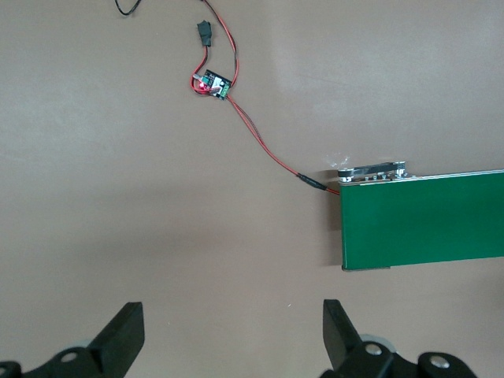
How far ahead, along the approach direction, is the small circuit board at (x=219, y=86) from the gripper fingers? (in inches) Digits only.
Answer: 15.1
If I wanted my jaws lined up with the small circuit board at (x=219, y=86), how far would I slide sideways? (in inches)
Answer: left 2.0
